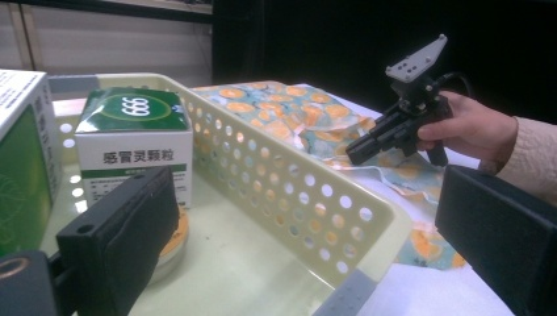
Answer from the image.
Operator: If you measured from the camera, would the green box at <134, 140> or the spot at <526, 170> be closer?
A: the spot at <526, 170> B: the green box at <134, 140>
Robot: B: the green box at <134, 140>
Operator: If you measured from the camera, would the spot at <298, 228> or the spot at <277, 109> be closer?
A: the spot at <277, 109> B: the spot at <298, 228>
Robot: B: the spot at <298, 228>
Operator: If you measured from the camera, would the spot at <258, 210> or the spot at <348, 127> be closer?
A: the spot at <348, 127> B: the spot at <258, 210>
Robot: B: the spot at <258, 210>
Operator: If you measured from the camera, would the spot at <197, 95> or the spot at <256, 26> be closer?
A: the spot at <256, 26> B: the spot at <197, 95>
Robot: B: the spot at <197, 95>
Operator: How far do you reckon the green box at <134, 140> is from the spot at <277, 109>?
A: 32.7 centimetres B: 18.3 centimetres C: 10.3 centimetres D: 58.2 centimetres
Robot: A: 32.7 centimetres
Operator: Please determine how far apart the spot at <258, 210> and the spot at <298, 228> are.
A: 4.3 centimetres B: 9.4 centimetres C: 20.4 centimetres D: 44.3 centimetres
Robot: A: 4.3 centimetres
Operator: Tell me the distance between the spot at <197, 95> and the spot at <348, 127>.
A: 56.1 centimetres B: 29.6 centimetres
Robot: B: 29.6 centimetres
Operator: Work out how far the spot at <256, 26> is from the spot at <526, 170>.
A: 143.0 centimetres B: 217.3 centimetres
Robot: A: 143.0 centimetres
